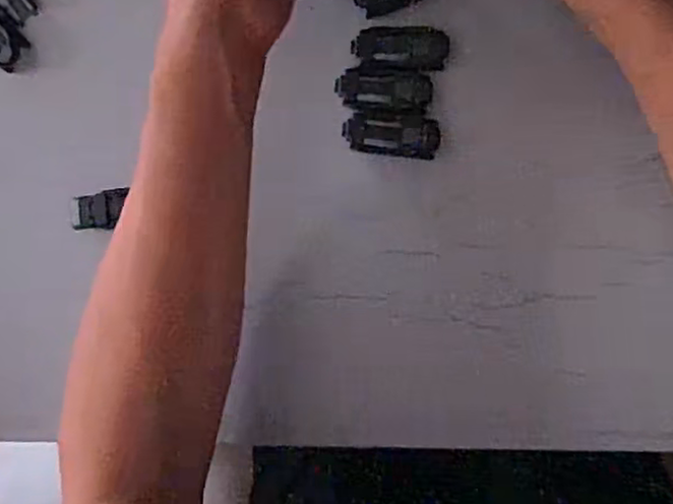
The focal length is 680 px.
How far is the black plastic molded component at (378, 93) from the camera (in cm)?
36.5
